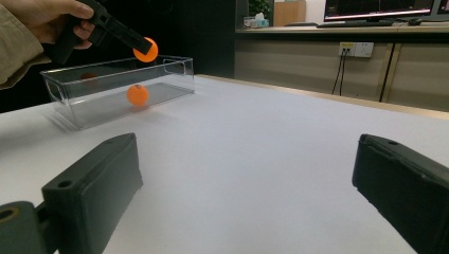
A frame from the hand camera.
How wide do my fingers need to spread to hold the orange ball at x=138, y=93?
a. 38 mm b. 169 mm c. 80 mm d. 356 mm
a

